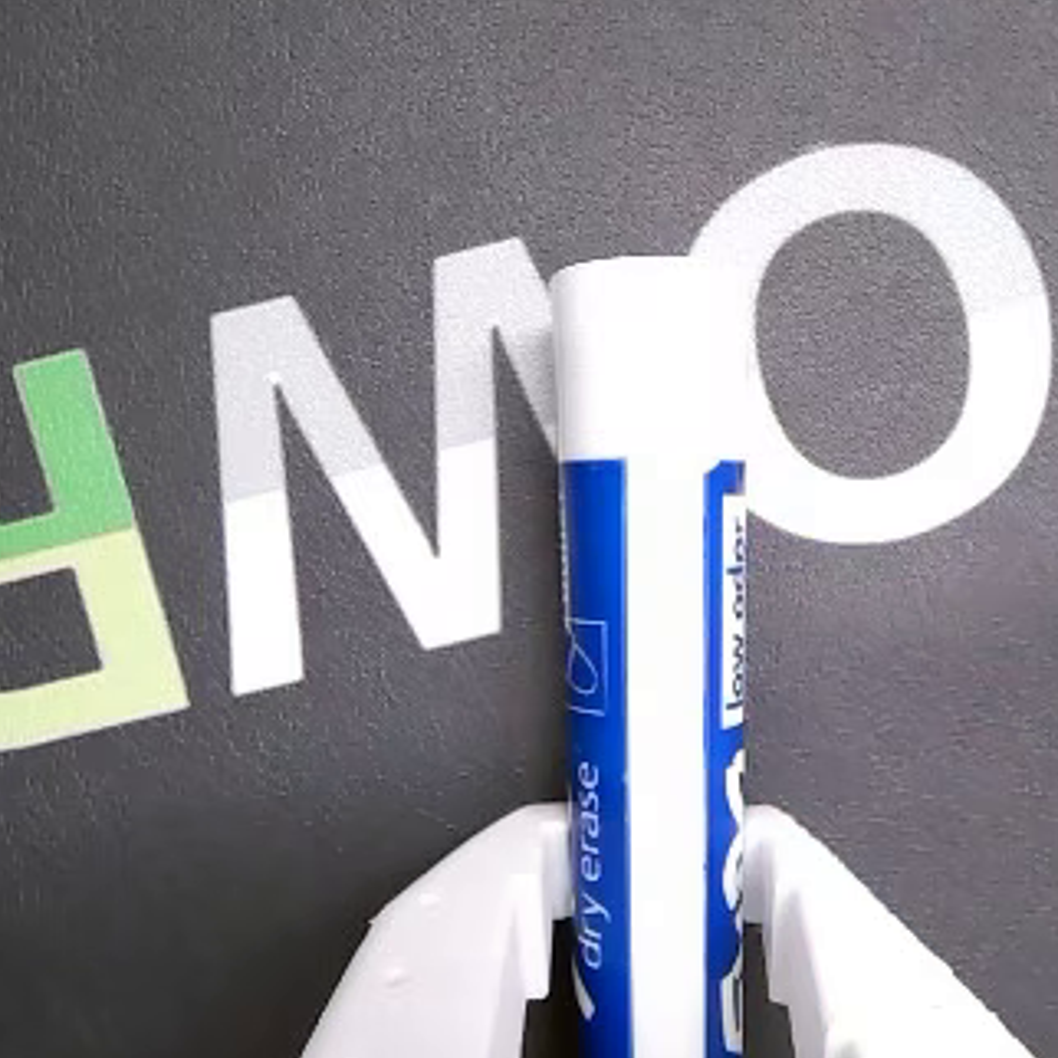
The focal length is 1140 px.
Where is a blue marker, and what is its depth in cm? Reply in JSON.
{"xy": [645, 326], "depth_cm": 12.5}
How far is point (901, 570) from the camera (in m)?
0.156
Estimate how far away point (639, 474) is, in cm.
12.8
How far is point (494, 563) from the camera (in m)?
0.156
